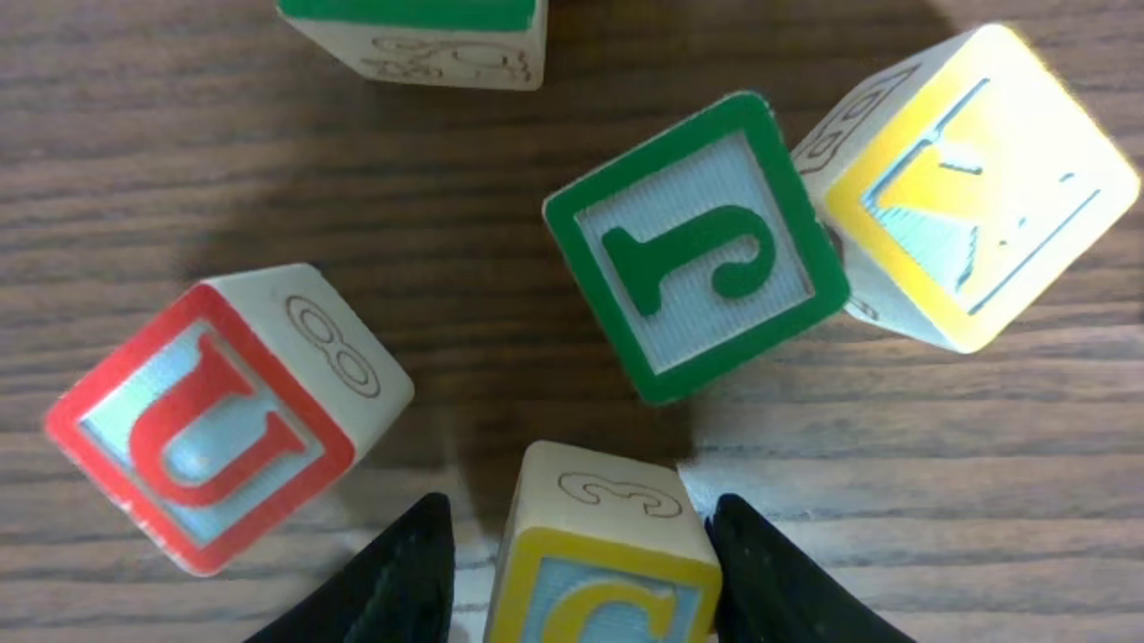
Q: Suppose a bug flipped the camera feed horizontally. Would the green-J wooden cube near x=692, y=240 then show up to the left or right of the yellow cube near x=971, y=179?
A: Right
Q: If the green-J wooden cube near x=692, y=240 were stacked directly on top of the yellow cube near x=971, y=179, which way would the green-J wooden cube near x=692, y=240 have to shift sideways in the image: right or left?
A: Right
